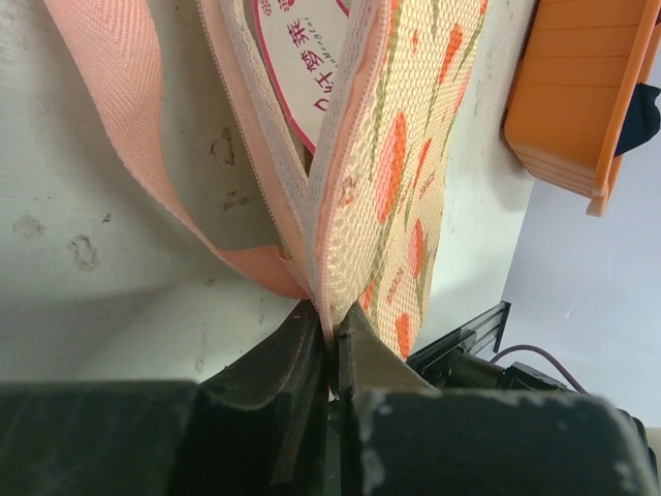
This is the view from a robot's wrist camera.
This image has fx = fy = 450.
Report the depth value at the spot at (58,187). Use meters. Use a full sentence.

The depth of the spot at (58,187) is 0.121 meters.

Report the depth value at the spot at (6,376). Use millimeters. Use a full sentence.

The z-distance from the camera to the spot at (6,376) is 123 millimeters.

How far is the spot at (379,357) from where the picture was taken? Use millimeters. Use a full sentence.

The spot at (379,357) appears at a camera distance of 91 millimeters.

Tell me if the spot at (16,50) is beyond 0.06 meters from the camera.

yes

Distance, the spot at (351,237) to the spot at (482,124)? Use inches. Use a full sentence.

distance from the spot at (351,237) to the spot at (482,124) is roughly 12.3 inches

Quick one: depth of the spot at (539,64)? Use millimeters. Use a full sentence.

Looking through the camera, the spot at (539,64) is about 417 millimeters away.

